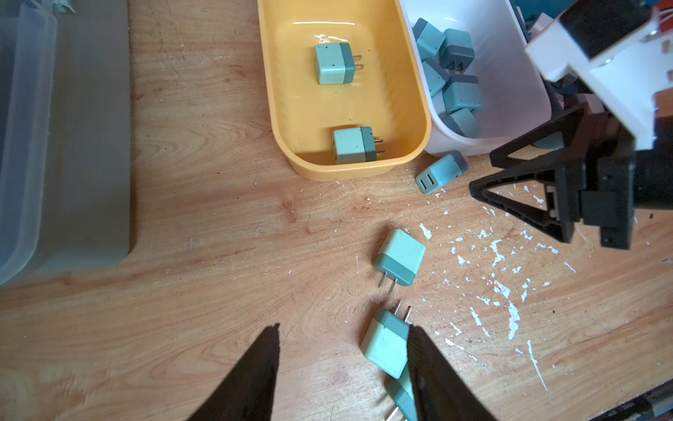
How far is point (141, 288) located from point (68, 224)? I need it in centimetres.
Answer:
Roughly 9.0 centimetres.
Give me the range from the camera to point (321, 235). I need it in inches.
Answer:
Roughly 10.5 inches.
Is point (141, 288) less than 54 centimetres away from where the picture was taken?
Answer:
Yep.
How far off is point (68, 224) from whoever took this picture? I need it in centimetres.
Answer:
Roughly 16.1 centimetres.
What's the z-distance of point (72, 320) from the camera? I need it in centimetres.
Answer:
Roughly 21.1 centimetres.
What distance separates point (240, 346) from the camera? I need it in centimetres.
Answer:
Roughly 22.7 centimetres.
